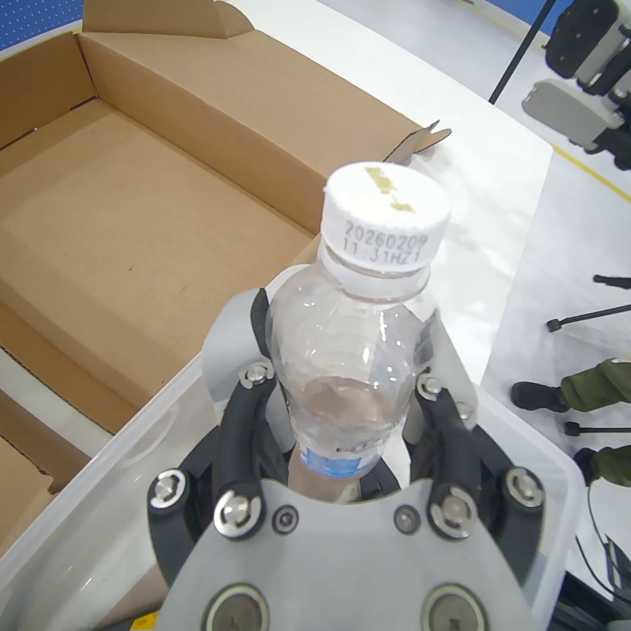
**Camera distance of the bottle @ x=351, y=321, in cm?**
9.2 cm

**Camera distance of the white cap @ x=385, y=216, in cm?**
6.9 cm

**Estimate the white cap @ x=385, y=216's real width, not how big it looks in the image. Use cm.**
3.2 cm

